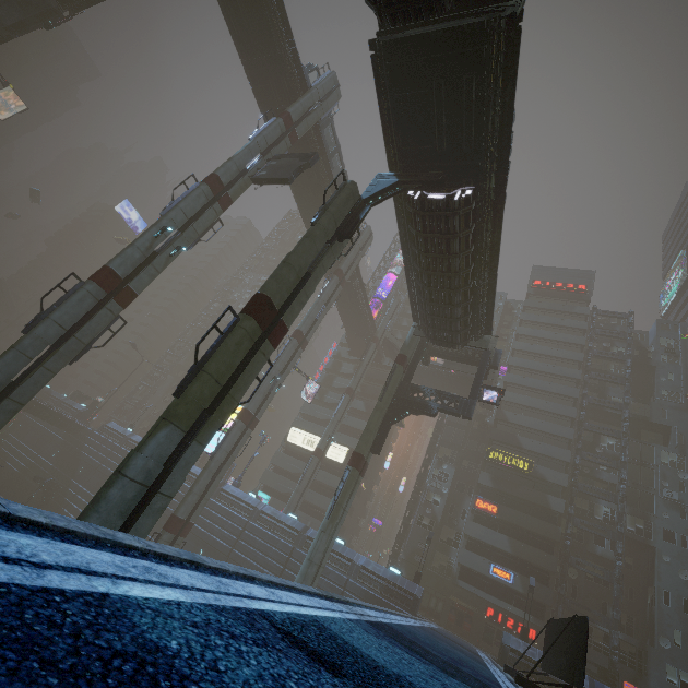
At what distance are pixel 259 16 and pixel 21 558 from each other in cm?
3558

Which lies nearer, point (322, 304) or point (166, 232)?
point (166, 232)

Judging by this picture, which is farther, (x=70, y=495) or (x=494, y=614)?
(x=70, y=495)

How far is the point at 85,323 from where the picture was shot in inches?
690

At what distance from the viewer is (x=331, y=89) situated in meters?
30.5

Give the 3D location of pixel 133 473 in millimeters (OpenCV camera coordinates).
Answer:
(-5891, 3628, 9847)

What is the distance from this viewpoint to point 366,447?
25123mm

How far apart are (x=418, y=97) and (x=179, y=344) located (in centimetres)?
7697

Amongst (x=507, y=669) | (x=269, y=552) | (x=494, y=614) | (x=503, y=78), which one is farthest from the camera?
(x=494, y=614)

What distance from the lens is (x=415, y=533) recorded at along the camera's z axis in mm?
41829

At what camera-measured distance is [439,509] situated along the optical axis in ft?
140

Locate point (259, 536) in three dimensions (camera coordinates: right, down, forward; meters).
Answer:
(-8.54, 19.46, 35.40)

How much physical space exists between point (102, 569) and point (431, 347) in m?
32.2

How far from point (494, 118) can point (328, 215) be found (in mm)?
7932

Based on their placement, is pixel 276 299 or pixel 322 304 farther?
pixel 322 304

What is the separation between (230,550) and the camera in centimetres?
3533

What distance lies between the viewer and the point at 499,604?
34.8m

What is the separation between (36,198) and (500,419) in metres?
94.0

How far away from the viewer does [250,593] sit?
3587 millimetres

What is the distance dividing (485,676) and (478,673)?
0.30 m

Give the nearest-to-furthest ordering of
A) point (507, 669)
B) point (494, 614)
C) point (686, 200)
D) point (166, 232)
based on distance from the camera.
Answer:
1. point (507, 669)
2. point (166, 232)
3. point (494, 614)
4. point (686, 200)

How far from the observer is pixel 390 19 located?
467 inches

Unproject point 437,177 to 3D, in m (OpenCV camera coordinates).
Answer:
(4.39, -7.82, 16.35)
